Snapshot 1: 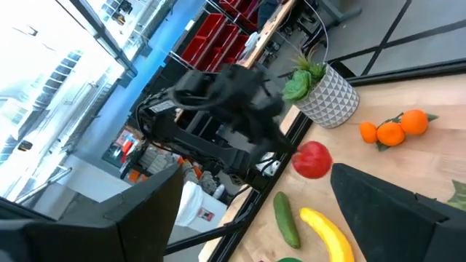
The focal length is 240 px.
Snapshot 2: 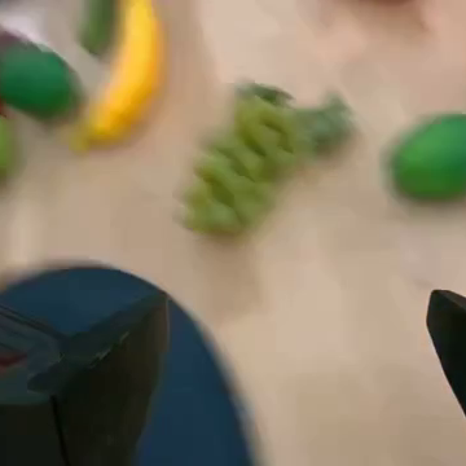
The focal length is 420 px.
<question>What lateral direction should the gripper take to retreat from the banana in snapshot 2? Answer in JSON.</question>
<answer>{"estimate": "right"}</answer>
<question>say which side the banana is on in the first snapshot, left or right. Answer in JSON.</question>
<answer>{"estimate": "right"}</answer>
